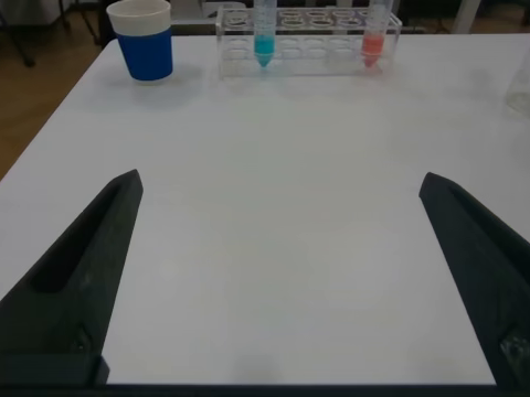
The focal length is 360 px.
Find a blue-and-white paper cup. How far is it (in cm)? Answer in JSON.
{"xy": [140, 17], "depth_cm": 41.1}
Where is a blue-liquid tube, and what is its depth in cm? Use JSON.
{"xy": [265, 15], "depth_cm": 44.9}
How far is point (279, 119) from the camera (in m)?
0.42
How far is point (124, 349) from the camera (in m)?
0.22
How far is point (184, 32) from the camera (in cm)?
198.8
